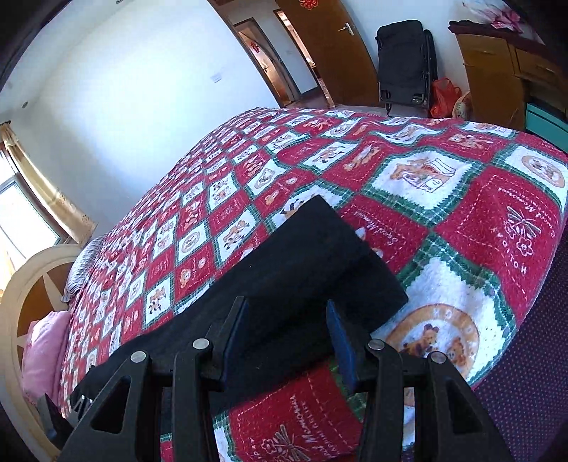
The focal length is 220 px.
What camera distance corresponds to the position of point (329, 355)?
10.9cm

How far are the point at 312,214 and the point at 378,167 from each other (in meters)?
0.087

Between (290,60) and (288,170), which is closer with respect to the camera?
(288,170)

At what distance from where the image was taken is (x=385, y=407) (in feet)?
0.143

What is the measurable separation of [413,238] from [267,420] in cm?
14.5

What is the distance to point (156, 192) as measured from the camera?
1.072 m

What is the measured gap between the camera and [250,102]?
2017 mm

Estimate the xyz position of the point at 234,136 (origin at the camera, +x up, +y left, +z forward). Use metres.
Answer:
(0.454, 0.218, 0.820)

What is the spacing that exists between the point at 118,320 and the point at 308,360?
1.656 feet

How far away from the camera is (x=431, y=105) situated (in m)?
1.132

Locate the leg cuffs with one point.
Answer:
[330,256]

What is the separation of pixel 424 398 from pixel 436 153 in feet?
0.641

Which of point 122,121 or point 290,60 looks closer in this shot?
point 122,121

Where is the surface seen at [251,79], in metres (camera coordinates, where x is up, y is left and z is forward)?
(1.808, 0.385, 1.860)

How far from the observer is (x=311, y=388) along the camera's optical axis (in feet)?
0.335

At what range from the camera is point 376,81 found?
1.612 meters

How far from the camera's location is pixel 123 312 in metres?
0.388

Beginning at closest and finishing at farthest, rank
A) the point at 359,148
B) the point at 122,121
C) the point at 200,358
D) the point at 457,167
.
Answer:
the point at 200,358 < the point at 457,167 < the point at 359,148 < the point at 122,121
